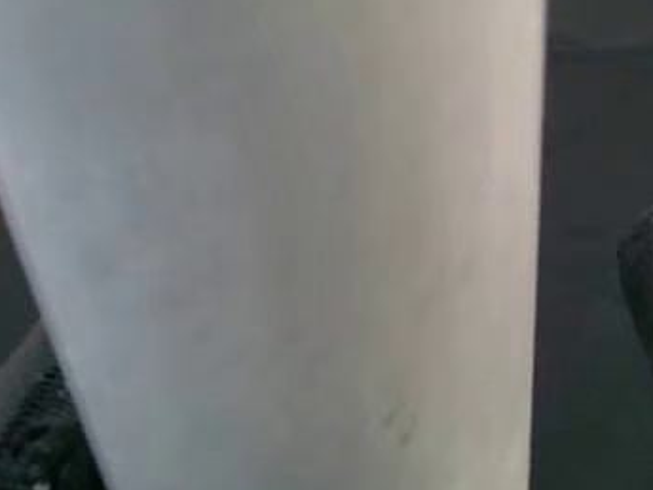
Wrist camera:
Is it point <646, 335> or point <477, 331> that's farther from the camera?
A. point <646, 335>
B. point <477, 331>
A.
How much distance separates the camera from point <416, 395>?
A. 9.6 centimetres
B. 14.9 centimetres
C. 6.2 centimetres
C.
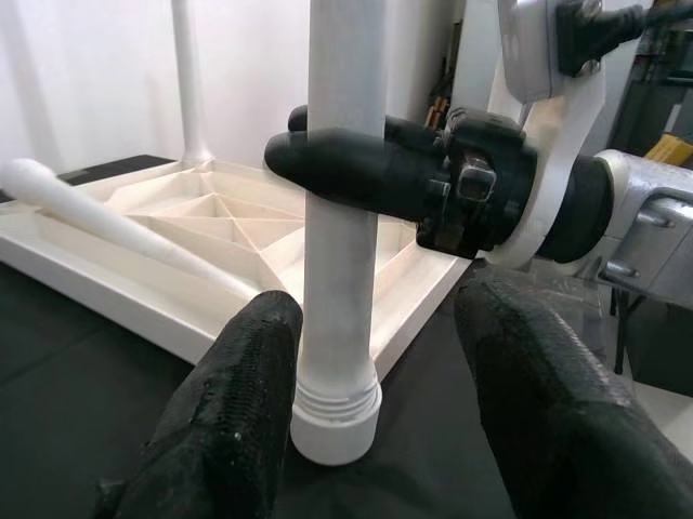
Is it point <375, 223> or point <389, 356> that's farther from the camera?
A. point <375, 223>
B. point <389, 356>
B.
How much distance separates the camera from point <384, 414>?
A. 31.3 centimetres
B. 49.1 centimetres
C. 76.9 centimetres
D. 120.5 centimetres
A.
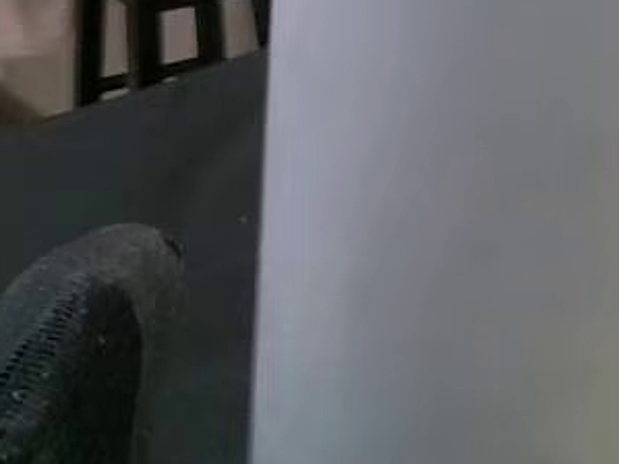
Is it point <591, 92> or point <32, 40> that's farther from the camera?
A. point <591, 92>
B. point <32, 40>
B.
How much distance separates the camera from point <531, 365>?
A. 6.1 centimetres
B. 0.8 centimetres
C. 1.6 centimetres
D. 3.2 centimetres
A.
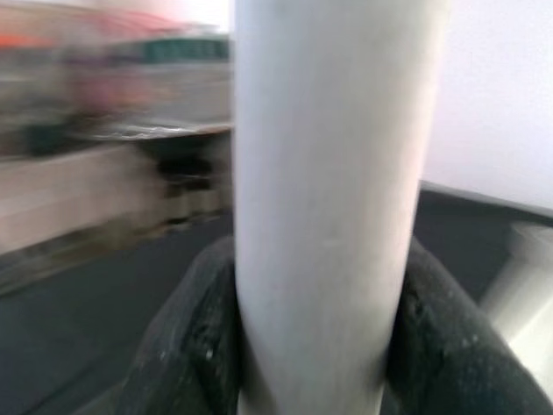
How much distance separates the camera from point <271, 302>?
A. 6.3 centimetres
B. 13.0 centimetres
A.
